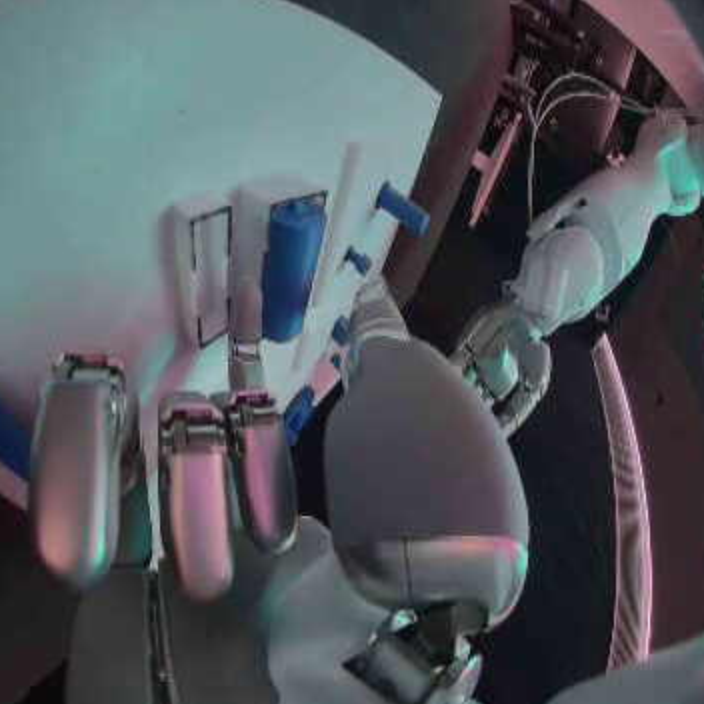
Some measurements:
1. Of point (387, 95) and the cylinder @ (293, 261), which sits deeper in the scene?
Point (387, 95).
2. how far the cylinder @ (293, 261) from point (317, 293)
~3.7 inches.
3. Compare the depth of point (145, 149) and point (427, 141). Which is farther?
Point (427, 141).
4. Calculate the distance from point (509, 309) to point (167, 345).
~13.3 inches.
